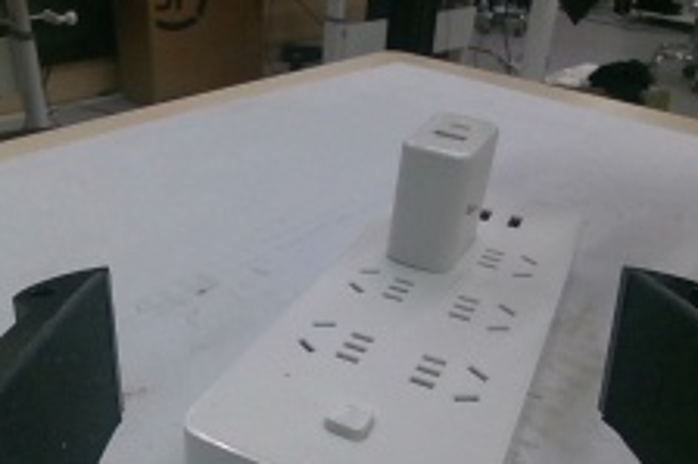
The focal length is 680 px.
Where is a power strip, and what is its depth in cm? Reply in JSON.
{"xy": [353, 425], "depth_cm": 18.8}
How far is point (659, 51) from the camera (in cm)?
332.2
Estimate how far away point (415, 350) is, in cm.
22.4
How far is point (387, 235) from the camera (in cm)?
29.3
